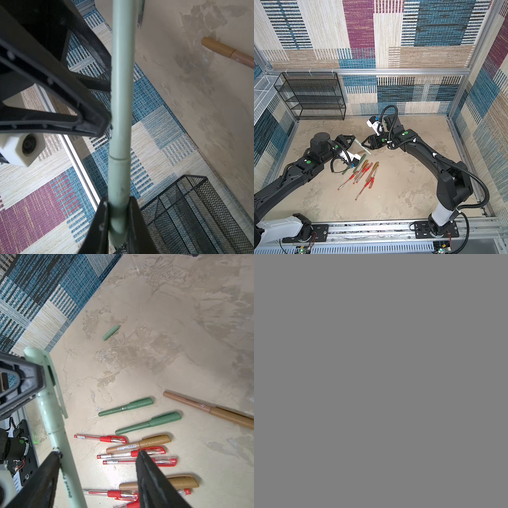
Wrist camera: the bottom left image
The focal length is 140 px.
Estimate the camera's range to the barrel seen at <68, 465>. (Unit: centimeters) 9.4
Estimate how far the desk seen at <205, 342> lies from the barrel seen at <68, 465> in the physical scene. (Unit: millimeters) 329
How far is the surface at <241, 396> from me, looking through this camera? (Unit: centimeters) 27.5
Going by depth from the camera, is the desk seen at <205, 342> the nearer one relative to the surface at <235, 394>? No
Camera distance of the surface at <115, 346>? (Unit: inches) 16.4
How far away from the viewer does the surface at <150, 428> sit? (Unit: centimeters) 31.0
